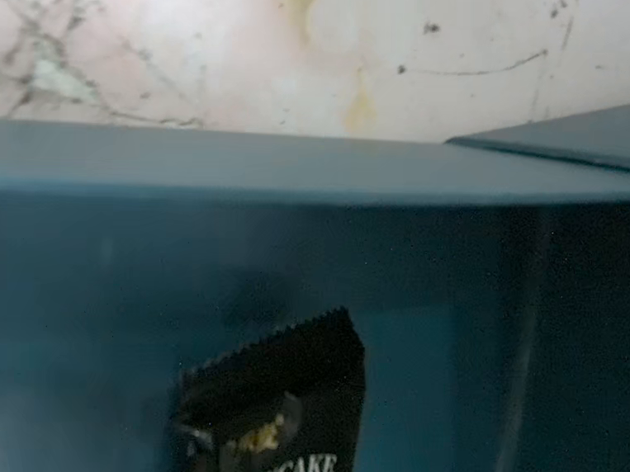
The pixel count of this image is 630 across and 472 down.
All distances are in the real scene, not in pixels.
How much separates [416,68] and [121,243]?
8.7cm

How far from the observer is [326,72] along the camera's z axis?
135mm

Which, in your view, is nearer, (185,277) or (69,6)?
(69,6)

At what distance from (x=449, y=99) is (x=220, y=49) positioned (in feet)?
0.229

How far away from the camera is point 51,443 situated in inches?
4.64

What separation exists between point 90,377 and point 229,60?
73 mm

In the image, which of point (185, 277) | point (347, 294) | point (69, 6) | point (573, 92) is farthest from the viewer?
point (573, 92)

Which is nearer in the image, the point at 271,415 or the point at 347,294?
the point at 271,415

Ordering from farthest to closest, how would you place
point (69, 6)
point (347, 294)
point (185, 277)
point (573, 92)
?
point (573, 92) > point (347, 294) > point (185, 277) > point (69, 6)

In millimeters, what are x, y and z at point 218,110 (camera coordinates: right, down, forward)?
(-22, -27, 122)

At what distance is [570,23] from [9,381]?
17.7cm

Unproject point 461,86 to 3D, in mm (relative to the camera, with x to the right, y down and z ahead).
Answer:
(39, -39, 160)

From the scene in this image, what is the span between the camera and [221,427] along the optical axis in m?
0.106

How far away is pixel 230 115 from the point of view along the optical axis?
12.4cm

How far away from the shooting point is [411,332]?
16.6 centimetres

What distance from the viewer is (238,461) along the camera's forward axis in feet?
0.307

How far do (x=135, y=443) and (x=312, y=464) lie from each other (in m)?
0.042

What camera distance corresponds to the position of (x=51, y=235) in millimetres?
107

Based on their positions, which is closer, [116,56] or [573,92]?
[116,56]

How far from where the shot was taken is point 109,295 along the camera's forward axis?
0.384 feet

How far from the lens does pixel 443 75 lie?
6.12 inches

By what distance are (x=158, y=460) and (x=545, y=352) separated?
0.384ft

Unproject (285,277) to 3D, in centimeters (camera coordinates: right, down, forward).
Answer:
(-0.8, 0.9, 14.0)
